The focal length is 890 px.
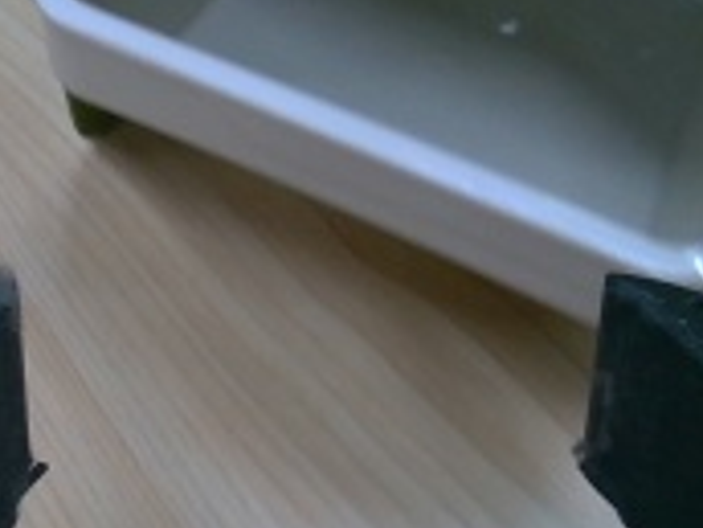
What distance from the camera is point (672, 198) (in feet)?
0.715

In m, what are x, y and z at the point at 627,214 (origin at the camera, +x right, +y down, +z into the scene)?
(0.065, -0.012, 0.222)

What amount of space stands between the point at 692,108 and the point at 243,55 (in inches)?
4.60

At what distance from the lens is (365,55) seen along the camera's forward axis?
0.236 metres

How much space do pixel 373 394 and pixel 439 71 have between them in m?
0.093

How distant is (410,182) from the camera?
0.153 meters

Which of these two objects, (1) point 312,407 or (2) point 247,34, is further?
(2) point 247,34

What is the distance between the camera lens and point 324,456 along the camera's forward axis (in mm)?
181

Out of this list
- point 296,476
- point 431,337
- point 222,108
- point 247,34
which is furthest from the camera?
point 247,34

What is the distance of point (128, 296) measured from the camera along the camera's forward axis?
193mm

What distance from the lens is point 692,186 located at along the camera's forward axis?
0.212 meters

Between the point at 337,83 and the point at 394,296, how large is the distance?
0.060m

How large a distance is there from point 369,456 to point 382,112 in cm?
8.9

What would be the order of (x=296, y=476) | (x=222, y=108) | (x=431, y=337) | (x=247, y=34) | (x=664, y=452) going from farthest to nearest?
(x=247, y=34) > (x=431, y=337) > (x=296, y=476) > (x=222, y=108) > (x=664, y=452)

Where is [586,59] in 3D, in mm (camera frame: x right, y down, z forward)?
(62, -55, 249)

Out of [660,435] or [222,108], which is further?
[222,108]

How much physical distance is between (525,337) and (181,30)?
114mm

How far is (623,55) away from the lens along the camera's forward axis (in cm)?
25.1

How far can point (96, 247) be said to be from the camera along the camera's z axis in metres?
0.198

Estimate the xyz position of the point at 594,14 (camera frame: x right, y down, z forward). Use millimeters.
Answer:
(67, -70, 259)

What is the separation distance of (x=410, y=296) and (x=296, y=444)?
0.148ft

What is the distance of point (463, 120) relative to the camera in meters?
0.230

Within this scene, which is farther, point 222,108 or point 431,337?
point 431,337
